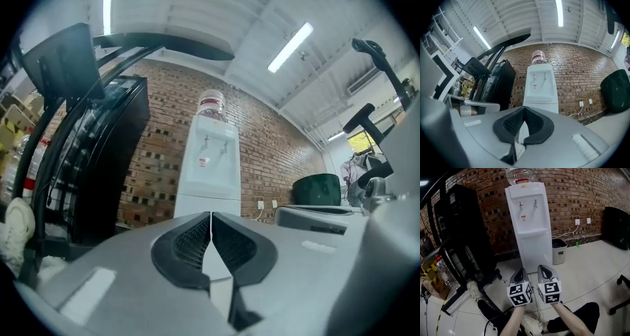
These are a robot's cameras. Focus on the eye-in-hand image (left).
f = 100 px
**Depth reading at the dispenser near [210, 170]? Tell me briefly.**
Its depth is about 49.2 centimetres.

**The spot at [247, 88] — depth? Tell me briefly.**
Its depth is about 175.0 centimetres.

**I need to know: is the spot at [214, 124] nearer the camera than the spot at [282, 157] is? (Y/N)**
Y

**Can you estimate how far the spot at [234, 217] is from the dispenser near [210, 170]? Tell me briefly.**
About 40.0 centimetres apart.

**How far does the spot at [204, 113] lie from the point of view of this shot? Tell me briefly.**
64.8 centimetres from the camera.

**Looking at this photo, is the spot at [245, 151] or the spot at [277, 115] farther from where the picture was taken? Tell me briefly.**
Looks like the spot at [277, 115].

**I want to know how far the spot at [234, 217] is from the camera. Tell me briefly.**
Somewhere near 9.4 centimetres.

